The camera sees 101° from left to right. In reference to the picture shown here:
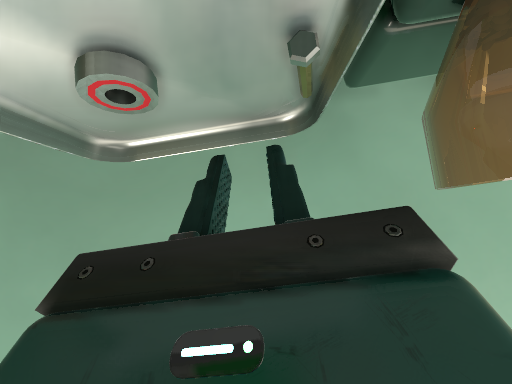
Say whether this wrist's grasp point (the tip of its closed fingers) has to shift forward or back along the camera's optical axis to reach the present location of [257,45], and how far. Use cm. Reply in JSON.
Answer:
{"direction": "back", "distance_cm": 4.5}

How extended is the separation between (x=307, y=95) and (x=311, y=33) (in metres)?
0.046

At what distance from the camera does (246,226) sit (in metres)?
0.299

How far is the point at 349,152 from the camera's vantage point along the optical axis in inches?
11.92

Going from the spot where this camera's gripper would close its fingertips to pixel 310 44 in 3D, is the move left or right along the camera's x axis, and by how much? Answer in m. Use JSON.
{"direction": "right", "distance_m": 0.030}

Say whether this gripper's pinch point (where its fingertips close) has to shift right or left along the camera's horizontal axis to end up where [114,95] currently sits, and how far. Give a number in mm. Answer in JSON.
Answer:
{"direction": "left", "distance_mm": 71}

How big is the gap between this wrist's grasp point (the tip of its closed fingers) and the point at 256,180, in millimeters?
154

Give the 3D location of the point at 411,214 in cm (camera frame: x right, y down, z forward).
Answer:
(4.4, 0.6, 6.0)

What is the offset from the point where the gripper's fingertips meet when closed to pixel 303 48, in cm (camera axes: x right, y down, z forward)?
(2.7, -4.5, -5.4)

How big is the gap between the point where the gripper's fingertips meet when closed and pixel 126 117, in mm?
94

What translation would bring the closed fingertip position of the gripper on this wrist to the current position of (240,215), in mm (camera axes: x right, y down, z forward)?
(-16, 54, 150)

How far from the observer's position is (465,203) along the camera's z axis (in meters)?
0.287

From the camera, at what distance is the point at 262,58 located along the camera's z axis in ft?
0.380

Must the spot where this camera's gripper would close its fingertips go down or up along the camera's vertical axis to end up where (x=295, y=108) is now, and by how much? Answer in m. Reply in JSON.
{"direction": "up", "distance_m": 0.049}

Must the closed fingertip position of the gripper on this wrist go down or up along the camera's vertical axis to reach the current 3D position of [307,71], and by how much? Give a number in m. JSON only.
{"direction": "up", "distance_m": 0.044}

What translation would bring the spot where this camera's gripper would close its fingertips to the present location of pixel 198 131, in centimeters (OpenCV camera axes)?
(-4.6, -3.3, 4.0)

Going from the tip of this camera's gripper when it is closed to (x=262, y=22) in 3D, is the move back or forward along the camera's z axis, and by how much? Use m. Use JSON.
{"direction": "back", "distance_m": 0.057}

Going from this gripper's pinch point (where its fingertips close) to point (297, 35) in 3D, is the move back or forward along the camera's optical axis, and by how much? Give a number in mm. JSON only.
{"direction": "back", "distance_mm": 53}

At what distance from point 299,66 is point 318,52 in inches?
0.51
